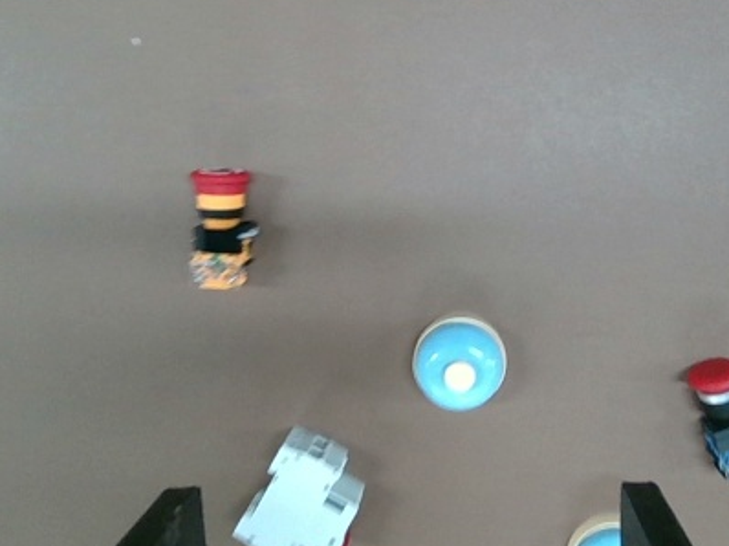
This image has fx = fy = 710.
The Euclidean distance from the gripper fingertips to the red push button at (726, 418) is 14.5 inches.
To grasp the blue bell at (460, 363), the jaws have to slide right.
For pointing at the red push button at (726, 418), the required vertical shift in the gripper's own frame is down.
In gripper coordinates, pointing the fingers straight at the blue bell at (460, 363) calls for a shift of 0.6 inches to the right and 2.1 inches down.
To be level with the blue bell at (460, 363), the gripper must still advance 11.4 inches.
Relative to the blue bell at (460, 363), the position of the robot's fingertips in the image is lower.
